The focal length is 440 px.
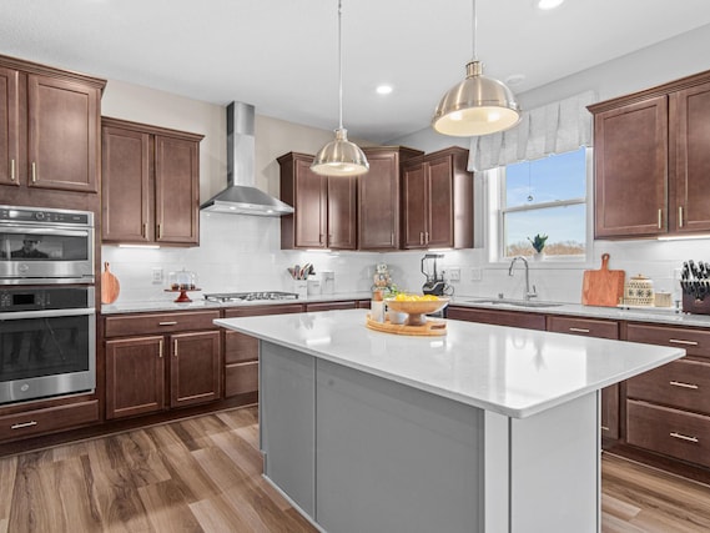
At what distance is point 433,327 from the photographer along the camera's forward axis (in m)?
2.09

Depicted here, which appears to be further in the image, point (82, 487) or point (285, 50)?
point (285, 50)

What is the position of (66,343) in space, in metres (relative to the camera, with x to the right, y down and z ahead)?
(-1.98, 0.53, 2.97)

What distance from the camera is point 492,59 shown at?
338cm

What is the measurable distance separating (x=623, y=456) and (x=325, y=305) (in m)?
2.59

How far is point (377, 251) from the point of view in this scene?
5.10 metres

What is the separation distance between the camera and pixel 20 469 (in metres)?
2.61

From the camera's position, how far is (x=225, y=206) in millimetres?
3880

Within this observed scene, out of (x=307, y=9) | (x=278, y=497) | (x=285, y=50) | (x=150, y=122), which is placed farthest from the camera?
(x=150, y=122)

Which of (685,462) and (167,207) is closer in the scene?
(685,462)

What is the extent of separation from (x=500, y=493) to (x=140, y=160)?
137 inches

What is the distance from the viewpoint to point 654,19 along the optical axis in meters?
2.86

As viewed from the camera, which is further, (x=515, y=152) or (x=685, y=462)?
(x=515, y=152)

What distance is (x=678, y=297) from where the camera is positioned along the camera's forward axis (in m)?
3.09

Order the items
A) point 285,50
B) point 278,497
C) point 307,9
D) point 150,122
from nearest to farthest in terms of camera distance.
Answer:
point 278,497, point 307,9, point 285,50, point 150,122

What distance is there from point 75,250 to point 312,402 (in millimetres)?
2150

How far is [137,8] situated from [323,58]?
4.24 ft

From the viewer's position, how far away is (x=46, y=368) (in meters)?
2.91

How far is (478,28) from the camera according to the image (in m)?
2.93

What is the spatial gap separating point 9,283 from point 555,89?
173 inches

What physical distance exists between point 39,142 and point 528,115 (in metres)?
3.84

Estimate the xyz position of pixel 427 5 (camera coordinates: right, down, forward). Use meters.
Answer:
(0.44, -1.59, 2.68)

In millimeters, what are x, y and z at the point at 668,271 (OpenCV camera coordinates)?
(2225, 35, 3141)
